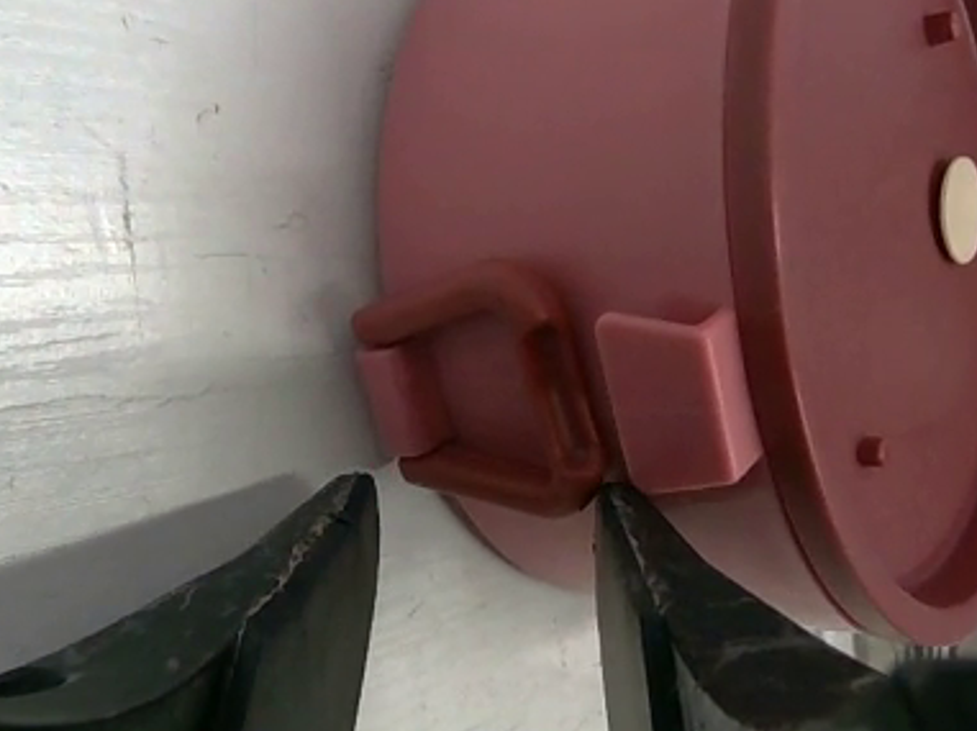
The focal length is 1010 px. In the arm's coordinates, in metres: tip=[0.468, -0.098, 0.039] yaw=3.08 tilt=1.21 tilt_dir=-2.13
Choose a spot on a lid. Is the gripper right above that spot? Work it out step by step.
Lid: at (888, 142)
Going straight down, the gripper lands at: (483, 502)
Error right in the image ≈ 0.056 m
Error up in the image ≈ 0.061 m
Image right, in the arm's axes = (cos(yaw), sin(yaw)) = (cos(3.08), sin(3.08)) = (-0.998, 0.062)
Image up, in the arm's axes = (-sin(yaw), cos(yaw)) = (-0.062, -0.998)
Move = error right * image right + error up * image up = 0.056 * (-0.998, 0.062) + 0.061 * (-0.062, -0.998) = (-0.060, -0.057) m
New position = tip + move = (0.468, -0.098) + (-0.060, -0.057) = (0.408, -0.155) m
Length of the move = sqrt((-0.060)^2 + (-0.057)^2) = 0.083 m
Lined up (within 0.02 m)? 0.083 >= 0.02, so no
